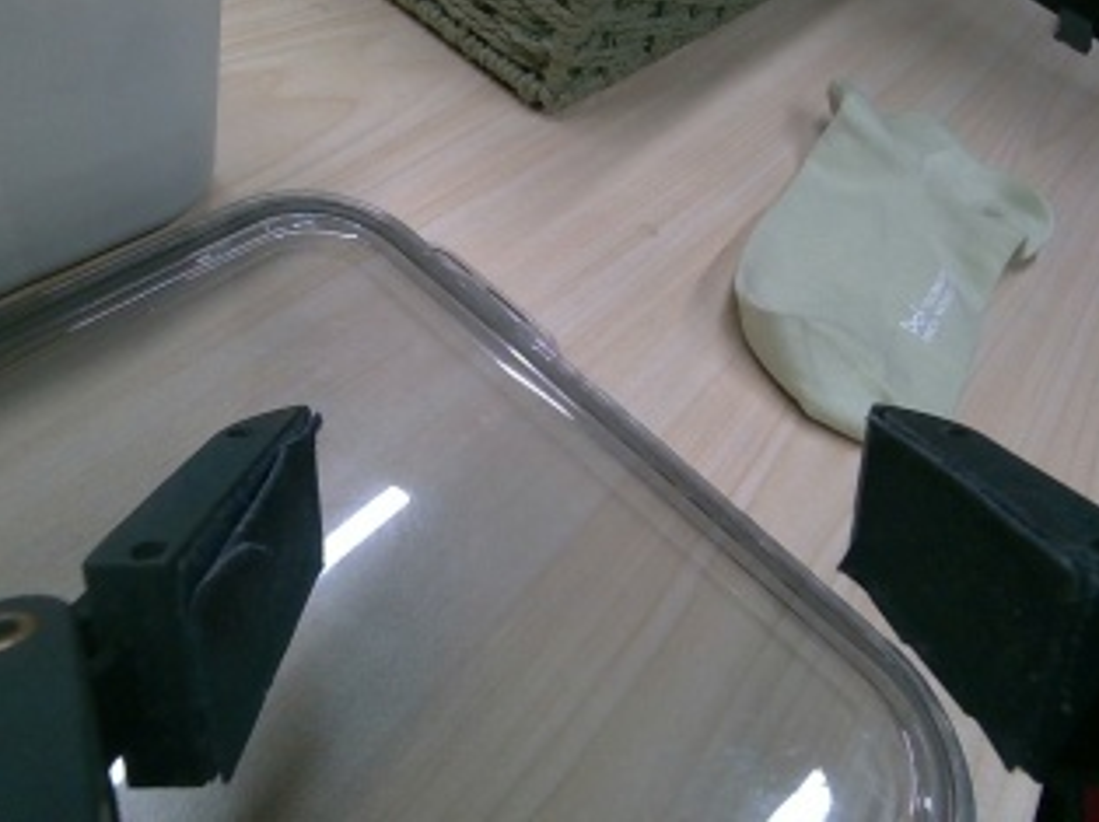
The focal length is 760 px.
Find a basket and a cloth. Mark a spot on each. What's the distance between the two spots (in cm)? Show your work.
Basket: pixel (558, 36), depth ~ 22.1 cm
Cloth: pixel (883, 246), depth ~ 25.4 cm
Difference across the image ~ 12.4 cm
Depth difference = 25.4 - 22.1 = 3.3 cm
Distance = sqrt(difference across the image**2 + depth difference**2) = sqrt(12.4**2 + 3.3**2) = 12.8 cm
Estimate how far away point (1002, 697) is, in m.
0.07
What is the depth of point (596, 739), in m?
0.14
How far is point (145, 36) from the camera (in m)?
0.13
